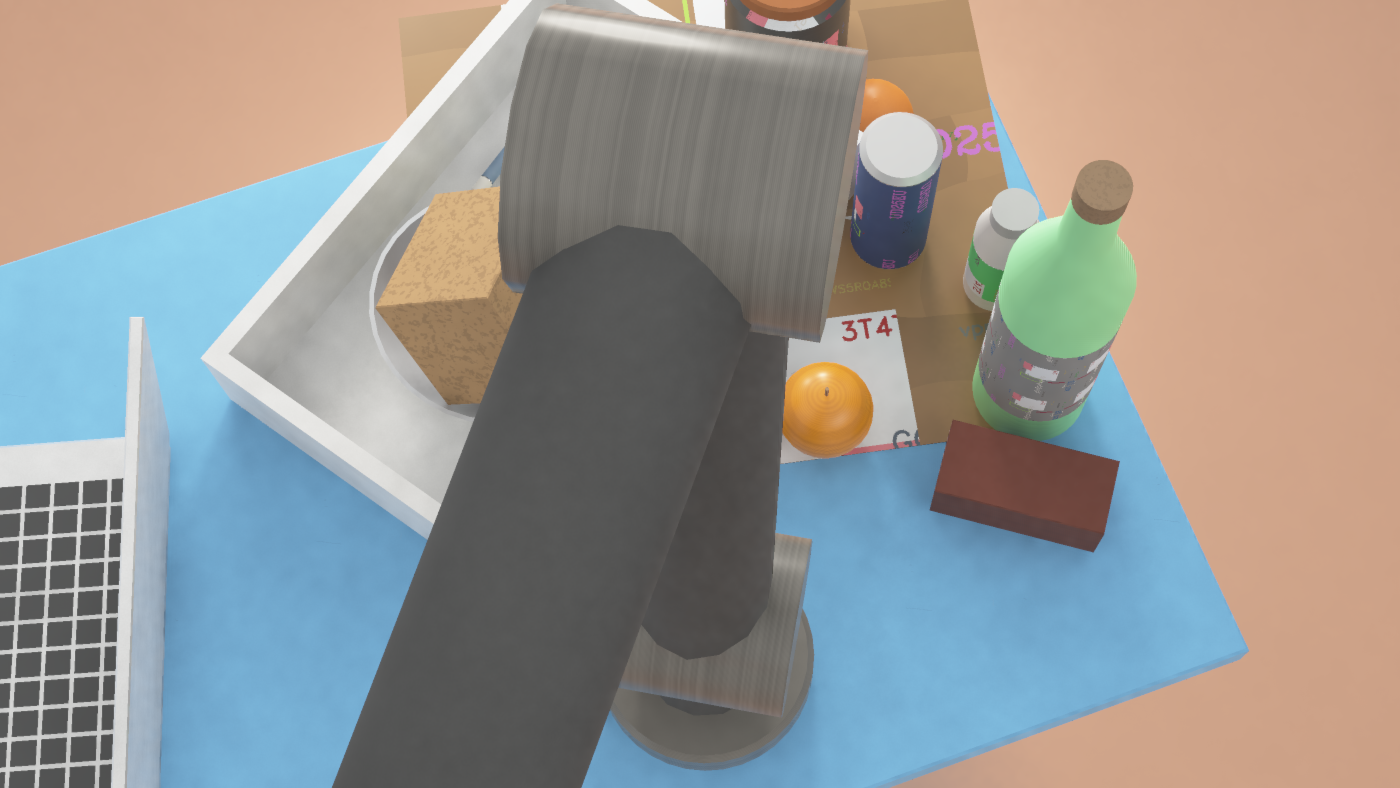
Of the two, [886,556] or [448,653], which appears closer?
[448,653]

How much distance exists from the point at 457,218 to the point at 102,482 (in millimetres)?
310

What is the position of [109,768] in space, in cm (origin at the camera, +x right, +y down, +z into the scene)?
(-37.2, 23.6, 120.7)

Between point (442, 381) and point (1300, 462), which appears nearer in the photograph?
point (442, 381)

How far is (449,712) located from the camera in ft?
2.03

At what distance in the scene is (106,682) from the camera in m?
1.23

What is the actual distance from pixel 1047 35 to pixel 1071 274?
1.34m

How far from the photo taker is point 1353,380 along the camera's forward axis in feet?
7.13

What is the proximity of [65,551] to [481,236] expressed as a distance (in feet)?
1.18

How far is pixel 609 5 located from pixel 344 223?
242 mm

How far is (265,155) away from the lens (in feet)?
7.60

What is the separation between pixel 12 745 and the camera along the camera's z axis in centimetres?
121.4

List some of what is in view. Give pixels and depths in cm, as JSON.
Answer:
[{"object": "bottle", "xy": [997, 243], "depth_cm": 123.2}]

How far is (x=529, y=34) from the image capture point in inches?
53.29

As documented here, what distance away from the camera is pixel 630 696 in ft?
3.91

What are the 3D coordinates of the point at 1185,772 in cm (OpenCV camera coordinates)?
(51.2, 40.0, 202.4)

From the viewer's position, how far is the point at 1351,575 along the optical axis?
6.873 feet
